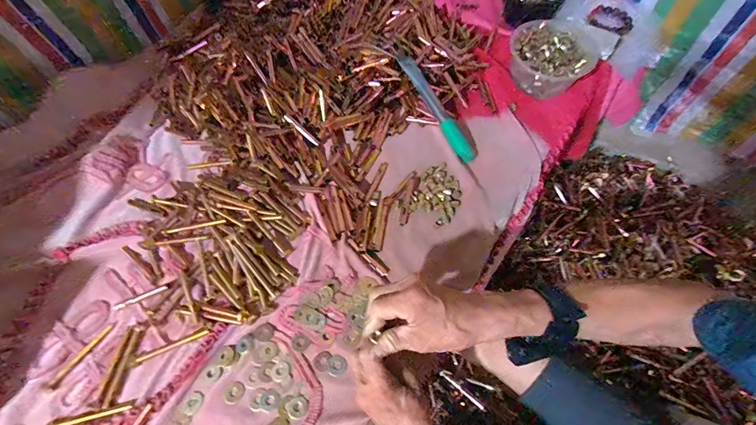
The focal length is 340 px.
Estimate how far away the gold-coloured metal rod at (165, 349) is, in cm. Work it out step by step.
Opposite edges: (130, 364), (209, 329)
Real size ≈ 12.1 cm
Size in pixels = √((209 − 130)² + (364 − 329)²) = 86 px
Distance from the camera = focal length × real size ÷ size in pixels = 340 × 12.1 ÷ 86 = 47.8 cm
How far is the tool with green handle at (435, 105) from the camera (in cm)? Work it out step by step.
Opposite edges: (398, 54), (471, 160)
Real size ≈ 24.2 cm
Size in pixels = √((471 − 398)² + (160 − 54)²) = 129 px
Distance from the camera = focal length × real size ÷ size in pixels = 340 × 24.2 ÷ 129 = 63.8 cm
